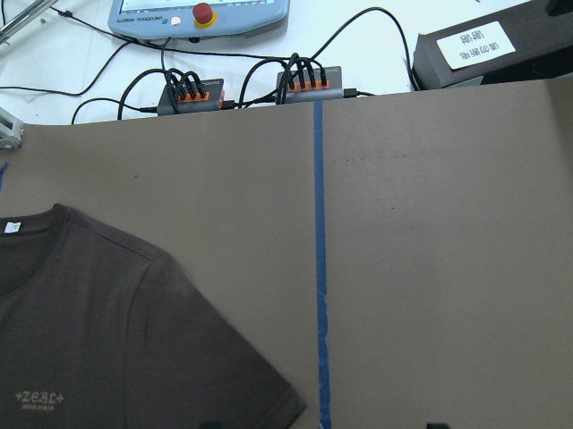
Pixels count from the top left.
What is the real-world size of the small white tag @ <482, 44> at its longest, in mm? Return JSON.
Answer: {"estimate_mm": 75}
